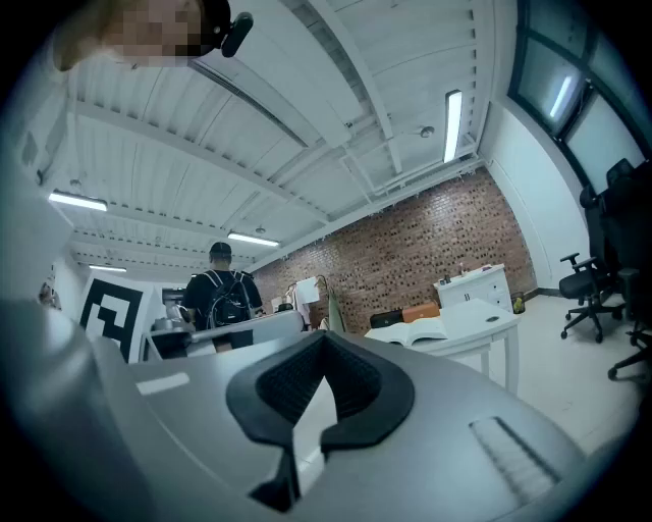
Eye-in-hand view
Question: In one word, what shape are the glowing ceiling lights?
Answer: Rectangular

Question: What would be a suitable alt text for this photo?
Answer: Fisheye view from a gripper in a bright room with office chairs, white furniture and a person wearing a backpack.

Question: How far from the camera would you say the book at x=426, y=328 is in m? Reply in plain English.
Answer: The z-distance from the camera to the book at x=426, y=328 is 0.60 m.

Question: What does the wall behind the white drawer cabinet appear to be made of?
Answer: It appears to be made of brick.

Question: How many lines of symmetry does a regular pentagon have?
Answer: Five lines of symmetry

